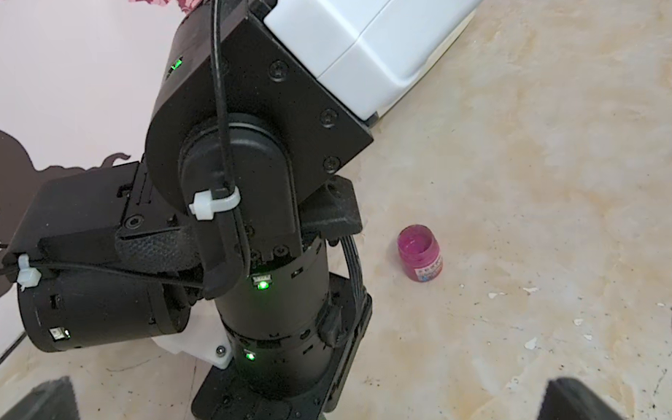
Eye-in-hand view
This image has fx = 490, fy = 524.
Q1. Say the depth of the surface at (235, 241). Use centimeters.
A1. 16.2 cm

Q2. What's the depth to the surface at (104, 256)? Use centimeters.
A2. 19.7 cm

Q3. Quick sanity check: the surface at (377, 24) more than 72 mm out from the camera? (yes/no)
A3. Yes

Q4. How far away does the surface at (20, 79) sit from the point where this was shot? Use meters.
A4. 0.515 m

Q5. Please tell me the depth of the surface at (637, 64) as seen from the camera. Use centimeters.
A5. 51.0 cm

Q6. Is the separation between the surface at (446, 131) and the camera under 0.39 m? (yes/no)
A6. No

